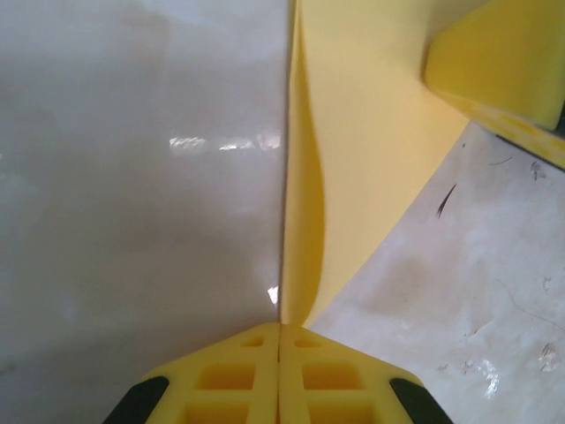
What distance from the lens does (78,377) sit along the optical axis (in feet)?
0.24

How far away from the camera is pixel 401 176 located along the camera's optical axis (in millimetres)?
104

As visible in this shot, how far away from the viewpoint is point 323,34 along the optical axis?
8.4cm

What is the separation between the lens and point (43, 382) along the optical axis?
7.2 centimetres

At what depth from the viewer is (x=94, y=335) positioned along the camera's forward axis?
0.07 metres

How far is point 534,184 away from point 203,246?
0.13m

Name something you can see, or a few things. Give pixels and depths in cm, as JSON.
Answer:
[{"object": "paper", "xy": [371, 133], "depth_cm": 9.6}]

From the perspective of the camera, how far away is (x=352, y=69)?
9.0cm

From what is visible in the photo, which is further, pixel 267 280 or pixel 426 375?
pixel 426 375

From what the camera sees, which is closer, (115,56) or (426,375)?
(115,56)

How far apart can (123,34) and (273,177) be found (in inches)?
1.70

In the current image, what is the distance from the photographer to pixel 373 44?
9.1cm

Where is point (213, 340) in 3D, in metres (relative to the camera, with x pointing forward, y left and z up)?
(0.087, 0.016, -0.031)

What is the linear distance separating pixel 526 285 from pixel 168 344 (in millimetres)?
149

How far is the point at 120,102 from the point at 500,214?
0.13m

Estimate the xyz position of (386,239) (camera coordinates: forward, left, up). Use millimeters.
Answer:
(107, -34, -8)

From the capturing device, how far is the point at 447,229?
0.388ft

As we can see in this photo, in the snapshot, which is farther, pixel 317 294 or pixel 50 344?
pixel 317 294
